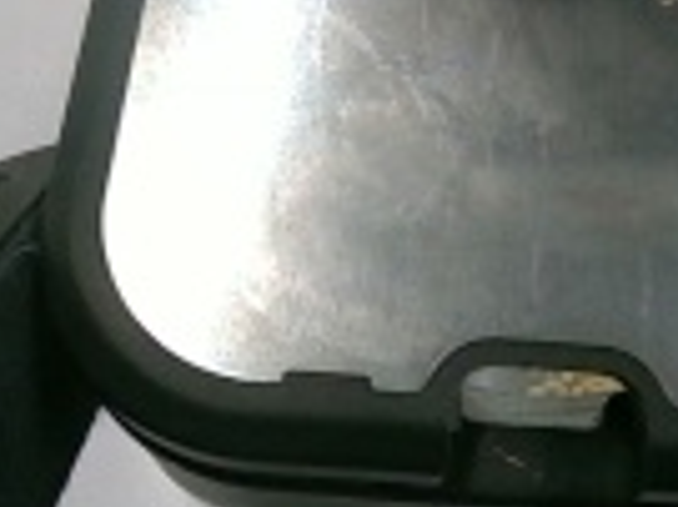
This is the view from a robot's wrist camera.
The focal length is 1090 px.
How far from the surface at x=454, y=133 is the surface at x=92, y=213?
around 2.5 cm

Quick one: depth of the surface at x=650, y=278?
around 7.1 cm

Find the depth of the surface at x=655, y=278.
around 7.1 cm

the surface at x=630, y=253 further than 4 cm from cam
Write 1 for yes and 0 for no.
1

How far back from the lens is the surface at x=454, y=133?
around 7.5 cm

